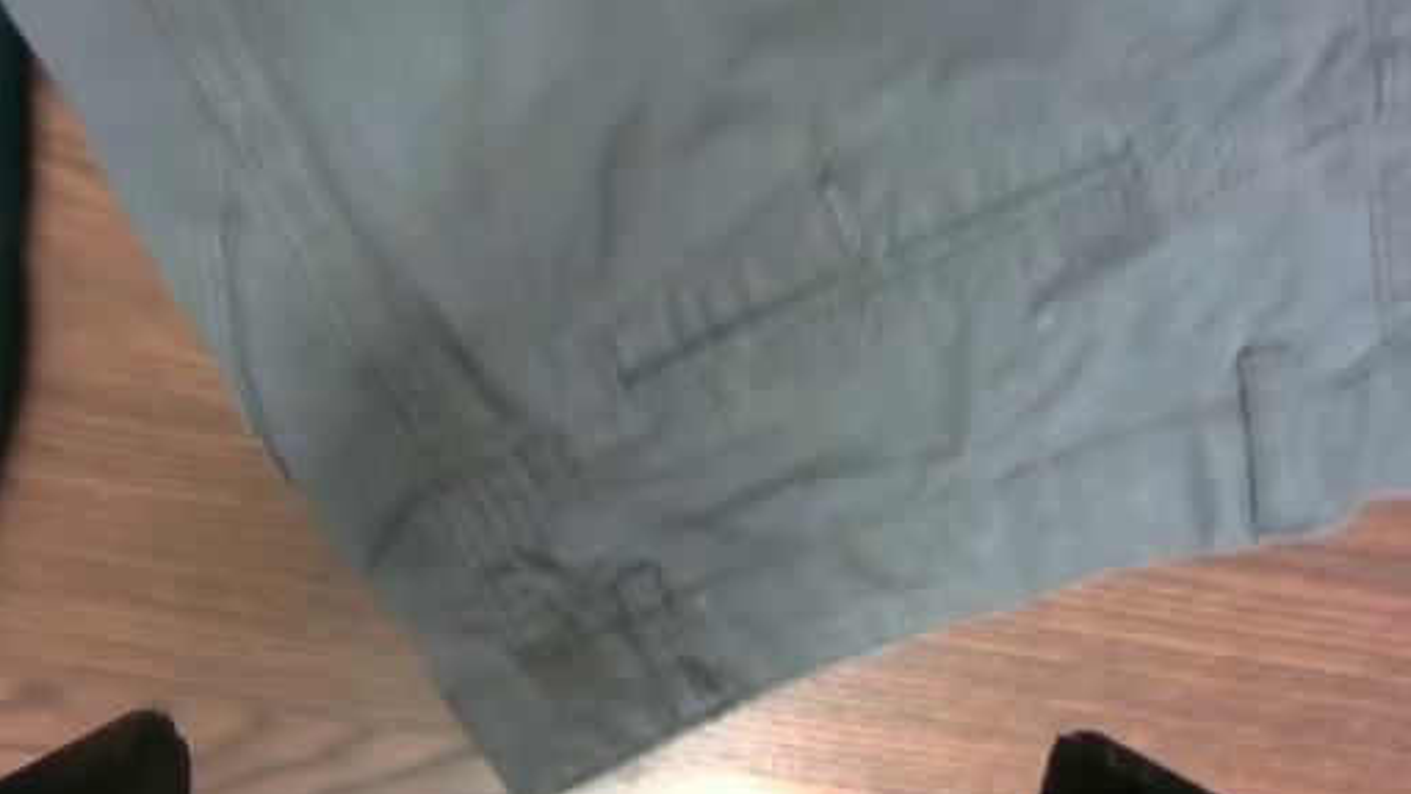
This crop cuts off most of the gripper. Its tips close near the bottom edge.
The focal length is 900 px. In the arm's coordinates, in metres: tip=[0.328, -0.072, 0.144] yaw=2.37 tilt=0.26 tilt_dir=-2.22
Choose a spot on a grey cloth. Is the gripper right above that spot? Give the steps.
Grey cloth: pixel (798, 294)
Where the gripper would land: (638, 467)
Gap right in the picture: about 0.040 m
Gap up in the picture: about 0.046 m
Picture right, in the arm's axes = (cos(yaw), sin(yaw)) = (cos(2.37), sin(2.37)) = (-0.717, 0.697)
Picture up, in the arm's axes = (-sin(yaw), cos(yaw)) = (-0.697, -0.717)
Move = gap right * picture right + gap up * picture up = 0.040 * (-0.717, 0.697) + 0.046 * (-0.697, -0.717) = (-0.061, -0.005) m
Goal = tip + move = (0.328, -0.072) + (-0.061, -0.005) = (0.267, -0.077) m
Distance to move = sqrt((-0.061)^2 + (-0.005)^2) = 0.061 m
Lined up (within 0.02 m)? 0.061 >= 0.02, so no
